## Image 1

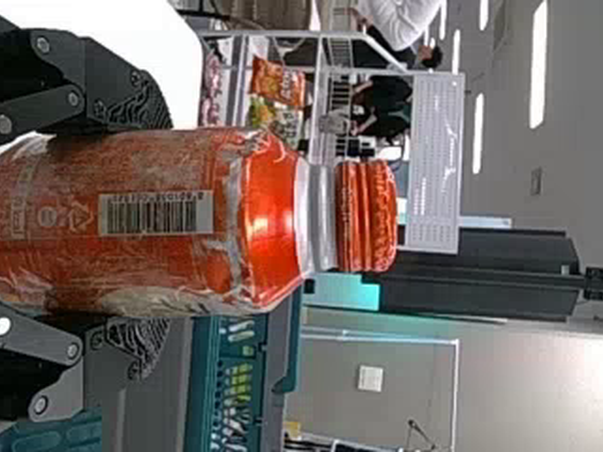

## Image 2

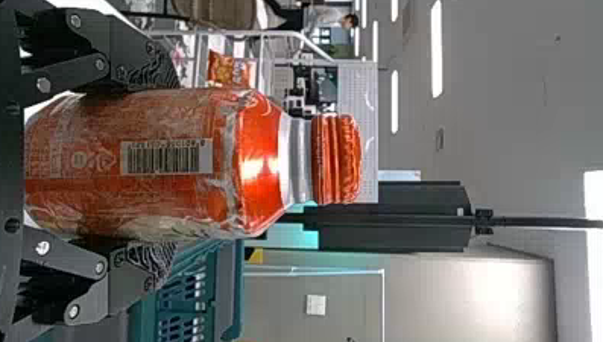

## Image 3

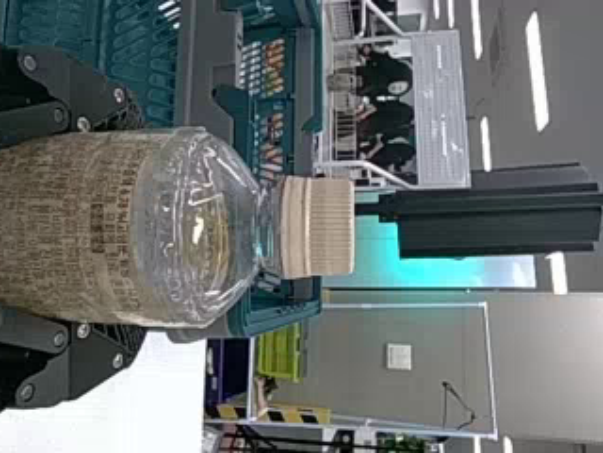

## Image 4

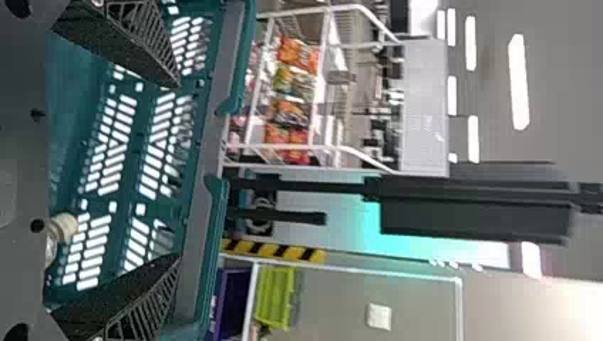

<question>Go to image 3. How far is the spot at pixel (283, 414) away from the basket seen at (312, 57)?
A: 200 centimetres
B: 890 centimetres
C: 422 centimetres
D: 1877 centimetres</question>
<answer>A</answer>
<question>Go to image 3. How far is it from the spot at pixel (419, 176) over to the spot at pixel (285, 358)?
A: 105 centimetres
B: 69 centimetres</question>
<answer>A</answer>
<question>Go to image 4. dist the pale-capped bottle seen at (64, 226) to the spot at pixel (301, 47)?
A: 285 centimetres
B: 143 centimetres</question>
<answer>B</answer>
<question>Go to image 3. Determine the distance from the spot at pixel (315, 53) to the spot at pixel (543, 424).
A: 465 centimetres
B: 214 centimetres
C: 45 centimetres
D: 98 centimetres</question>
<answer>B</answer>
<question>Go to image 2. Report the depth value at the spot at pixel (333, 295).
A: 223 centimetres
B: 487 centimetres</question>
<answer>A</answer>
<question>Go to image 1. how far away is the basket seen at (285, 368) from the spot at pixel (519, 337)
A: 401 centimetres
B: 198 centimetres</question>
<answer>B</answer>
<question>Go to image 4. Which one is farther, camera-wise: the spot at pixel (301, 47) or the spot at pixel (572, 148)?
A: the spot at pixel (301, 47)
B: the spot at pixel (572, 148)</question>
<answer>B</answer>
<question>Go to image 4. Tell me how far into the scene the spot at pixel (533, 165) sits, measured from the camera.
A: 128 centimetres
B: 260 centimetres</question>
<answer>A</answer>
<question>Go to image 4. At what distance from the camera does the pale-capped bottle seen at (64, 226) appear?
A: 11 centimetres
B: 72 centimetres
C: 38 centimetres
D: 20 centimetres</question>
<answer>C</answer>
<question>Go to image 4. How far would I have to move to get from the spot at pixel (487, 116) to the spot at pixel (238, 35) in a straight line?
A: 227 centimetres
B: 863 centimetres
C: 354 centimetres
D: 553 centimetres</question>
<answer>D</answer>
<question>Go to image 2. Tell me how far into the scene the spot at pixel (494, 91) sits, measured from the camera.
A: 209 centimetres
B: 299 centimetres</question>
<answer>B</answer>
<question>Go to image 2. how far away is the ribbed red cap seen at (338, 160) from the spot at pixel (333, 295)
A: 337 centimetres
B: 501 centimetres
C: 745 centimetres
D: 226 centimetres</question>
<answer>D</answer>
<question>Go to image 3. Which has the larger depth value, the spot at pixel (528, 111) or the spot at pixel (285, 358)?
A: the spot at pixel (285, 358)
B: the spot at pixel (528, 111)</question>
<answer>B</answer>
